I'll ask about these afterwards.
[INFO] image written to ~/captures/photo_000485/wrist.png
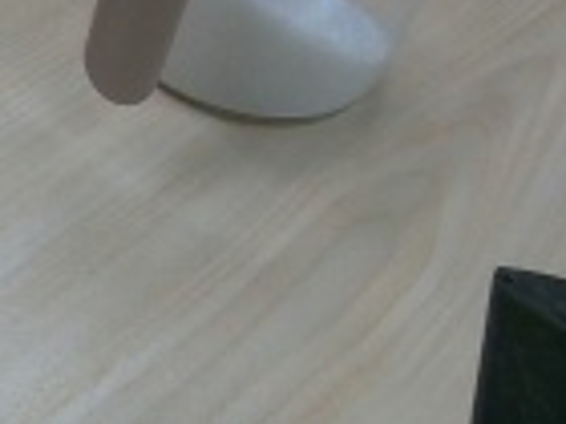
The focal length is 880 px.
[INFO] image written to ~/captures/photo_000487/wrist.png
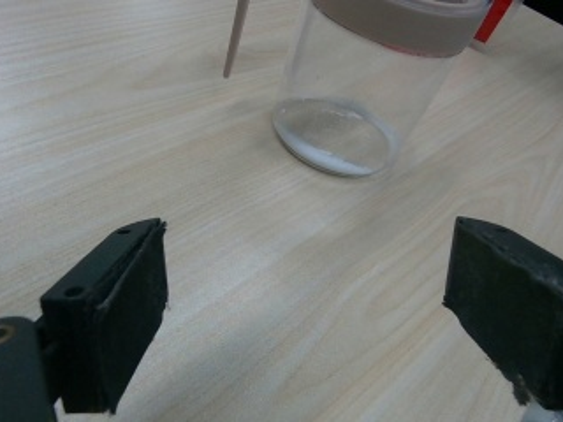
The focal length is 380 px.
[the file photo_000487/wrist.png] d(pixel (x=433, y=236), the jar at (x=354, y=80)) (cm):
9.0
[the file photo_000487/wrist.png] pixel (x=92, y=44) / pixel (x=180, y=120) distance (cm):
8.4
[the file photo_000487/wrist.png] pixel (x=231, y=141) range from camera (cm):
20.9
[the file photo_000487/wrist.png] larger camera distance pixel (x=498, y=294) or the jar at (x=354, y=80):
jar at (x=354, y=80)
